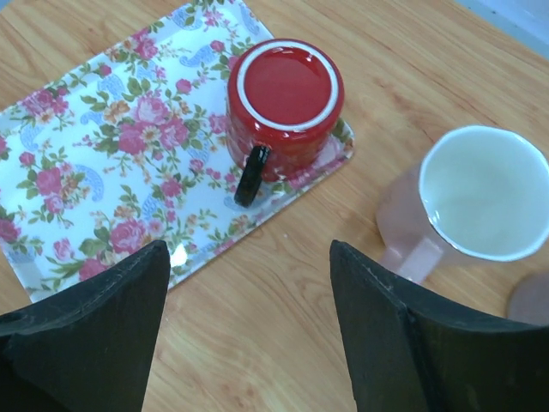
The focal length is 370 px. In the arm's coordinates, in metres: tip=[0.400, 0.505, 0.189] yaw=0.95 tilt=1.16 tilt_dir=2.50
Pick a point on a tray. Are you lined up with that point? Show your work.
Tray: pixel (99, 172)
Where the gripper would land if it went straight down: (238, 280)
Offset right in the picture ≈ -0.123 m
Offset up in the picture ≈ 0.093 m
Picture right, in the arm's axes = (cos(yaw), sin(yaw)) = (cos(0.95), sin(0.95)) = (0.582, 0.813)
Picture up, in the arm's axes = (-sin(yaw), cos(yaw)) = (-0.813, 0.582)
Move = offset right · picture right + offset up · picture up = -0.123 · (0.582, 0.813) + 0.093 · (-0.813, 0.582) = (-0.147, -0.046) m
New position = tip + move = (0.400, 0.505) + (-0.147, -0.046) = (0.253, 0.459) m
Length of the move = √((-0.147)² + (-0.046)²) = 0.154 m
Lined up (within 0.02 m)? 0.154 ≥ 0.02, so no
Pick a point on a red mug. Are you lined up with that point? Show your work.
Red mug: pixel (286, 81)
Where the gripper would land if it went straight down: (238, 280)
Offset right in the picture ≈ 0.032 m
Offset up in the picture ≈ 0.126 m
Picture right, in the arm's axes = (cos(yaw), sin(yaw)) = (cos(0.95), sin(0.95)) = (0.582, 0.813)
Picture up, in the arm's axes = (-sin(yaw), cos(yaw)) = (-0.813, 0.582)
Move = offset right · picture right + offset up · picture up = 0.032 · (0.582, 0.813) + 0.126 · (-0.813, 0.582) = (-0.084, 0.099) m
New position = tip + move = (0.400, 0.505) + (-0.084, 0.099) = (0.316, 0.604) m
Length of the move = √((-0.084)² + 0.099²) = 0.130 m
Lined up (within 0.02 m)? 0.130 ≥ 0.02, so no
